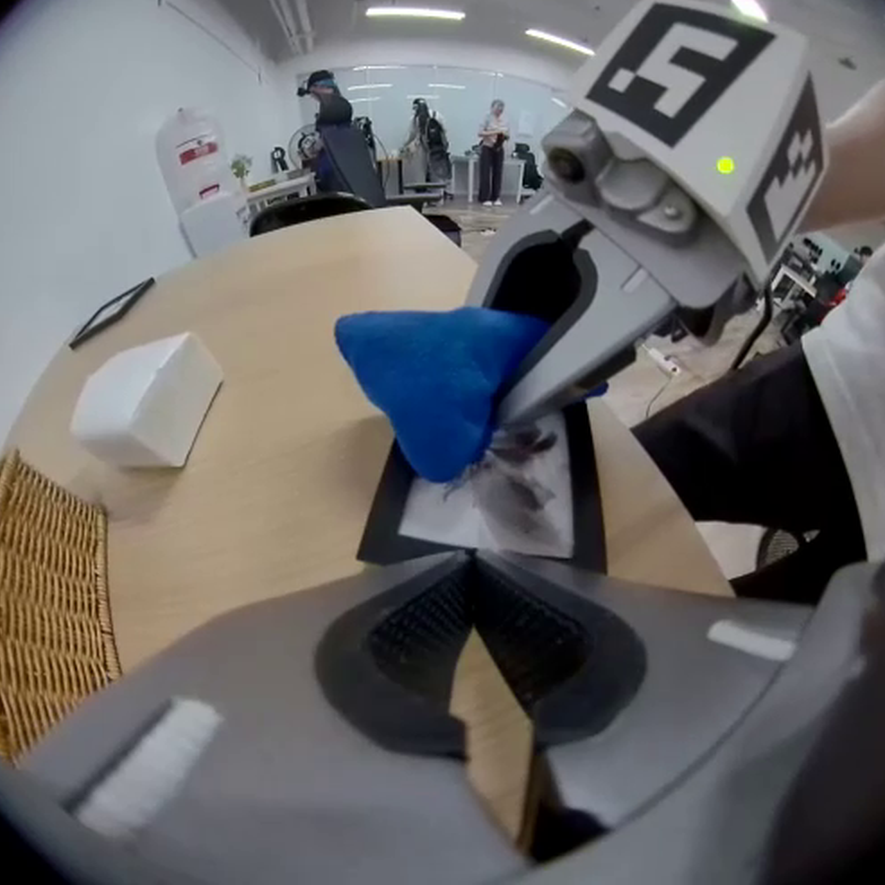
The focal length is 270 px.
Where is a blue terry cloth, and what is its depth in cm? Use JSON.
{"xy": [431, 368], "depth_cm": 11.0}
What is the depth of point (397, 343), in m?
0.11
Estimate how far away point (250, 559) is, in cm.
11.0
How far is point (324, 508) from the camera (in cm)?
13.0
